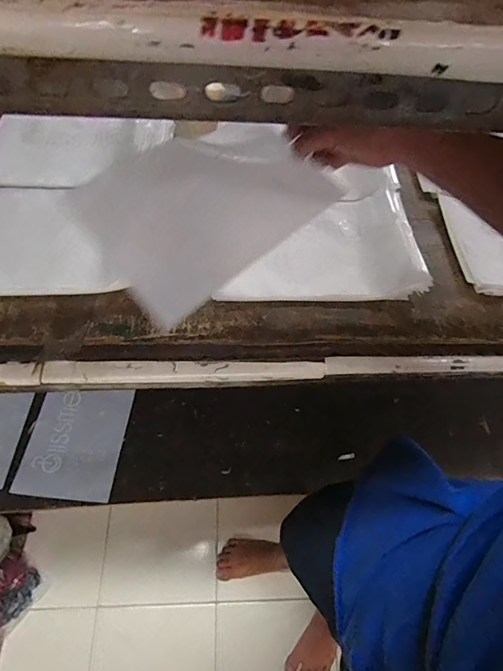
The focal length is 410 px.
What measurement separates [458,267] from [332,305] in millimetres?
189

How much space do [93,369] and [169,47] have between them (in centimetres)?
36.5

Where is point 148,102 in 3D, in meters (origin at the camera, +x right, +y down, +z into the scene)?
(-0.048, -0.107, 0.189)

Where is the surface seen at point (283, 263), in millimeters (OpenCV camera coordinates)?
(44, -97, 557)

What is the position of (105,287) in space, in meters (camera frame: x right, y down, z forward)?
(-0.182, -0.060, 0.512)

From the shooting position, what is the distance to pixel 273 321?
1.650 feet

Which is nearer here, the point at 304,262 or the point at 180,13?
the point at 180,13

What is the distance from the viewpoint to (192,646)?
1.015m

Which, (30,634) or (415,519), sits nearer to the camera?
(415,519)

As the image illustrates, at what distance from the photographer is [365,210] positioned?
1.932 feet

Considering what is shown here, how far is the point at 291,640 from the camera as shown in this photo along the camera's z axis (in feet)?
3.431

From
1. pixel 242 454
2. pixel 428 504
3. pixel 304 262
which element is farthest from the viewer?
pixel 242 454

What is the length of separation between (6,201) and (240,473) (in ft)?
1.906

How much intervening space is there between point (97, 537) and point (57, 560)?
0.108m

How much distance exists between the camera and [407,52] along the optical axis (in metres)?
0.169

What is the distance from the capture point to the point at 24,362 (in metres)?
0.458

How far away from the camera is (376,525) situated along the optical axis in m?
0.487

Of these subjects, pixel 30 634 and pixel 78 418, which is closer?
pixel 78 418

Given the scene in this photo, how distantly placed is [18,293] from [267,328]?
0.307 metres

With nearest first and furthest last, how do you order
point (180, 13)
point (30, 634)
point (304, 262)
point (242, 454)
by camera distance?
point (180, 13)
point (304, 262)
point (242, 454)
point (30, 634)

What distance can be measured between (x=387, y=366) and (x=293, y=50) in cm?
37.4

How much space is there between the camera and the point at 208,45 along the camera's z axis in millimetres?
162

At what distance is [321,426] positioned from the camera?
0.823 metres
